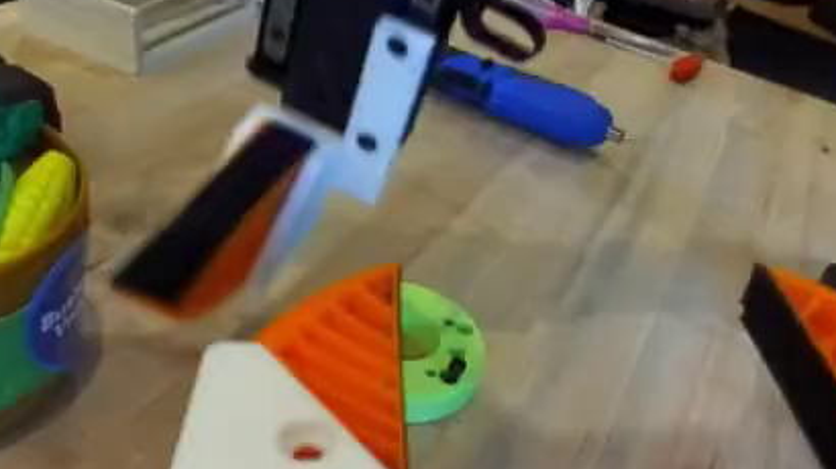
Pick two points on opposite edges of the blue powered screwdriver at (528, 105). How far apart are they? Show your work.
Actual span ≈ 4.2 cm
Edges: (521, 126), (538, 78)
Apparent span = √((538 − 521)² + (126 − 78)²) = 51 px
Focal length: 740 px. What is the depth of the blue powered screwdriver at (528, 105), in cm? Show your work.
Depth = focal length × actual span / apparent span = 740 × 4.2 / 51 = 60.9 cm
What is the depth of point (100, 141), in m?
0.507
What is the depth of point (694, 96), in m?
0.785
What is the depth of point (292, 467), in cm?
14.9
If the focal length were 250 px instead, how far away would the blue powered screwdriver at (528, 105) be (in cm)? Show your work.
Depth = focal length × actual span / apparent span = 250 × 4.2 / 51 = 20.6 cm
